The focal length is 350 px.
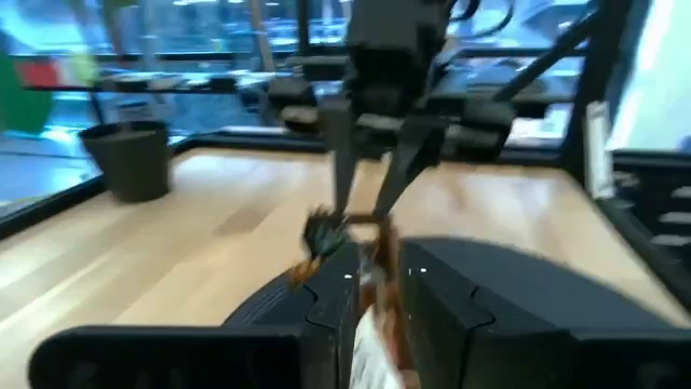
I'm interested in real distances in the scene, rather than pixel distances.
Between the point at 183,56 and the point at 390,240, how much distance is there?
2.94m

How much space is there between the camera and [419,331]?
0.280ft

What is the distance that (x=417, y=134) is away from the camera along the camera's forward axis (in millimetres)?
247

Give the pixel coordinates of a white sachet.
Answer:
(370, 343)

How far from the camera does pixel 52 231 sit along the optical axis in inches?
17.09

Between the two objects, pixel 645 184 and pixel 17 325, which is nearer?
pixel 17 325

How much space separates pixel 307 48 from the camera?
1.05 m

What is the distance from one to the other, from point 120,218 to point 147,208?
0.04m

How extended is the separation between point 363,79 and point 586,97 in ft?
1.47

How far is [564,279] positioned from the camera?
1.091ft

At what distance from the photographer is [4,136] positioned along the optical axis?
300.8 centimetres

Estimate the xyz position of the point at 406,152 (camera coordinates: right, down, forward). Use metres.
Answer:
(0.041, -0.032, 0.250)

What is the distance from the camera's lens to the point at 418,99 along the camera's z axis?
266 millimetres

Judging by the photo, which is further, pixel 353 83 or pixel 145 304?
pixel 145 304

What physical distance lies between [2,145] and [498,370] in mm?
4412

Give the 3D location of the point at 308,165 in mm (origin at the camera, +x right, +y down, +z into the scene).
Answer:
(-73, -58, 632)

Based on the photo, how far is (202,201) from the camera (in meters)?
0.51

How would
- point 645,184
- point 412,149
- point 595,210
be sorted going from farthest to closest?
point 645,184
point 595,210
point 412,149
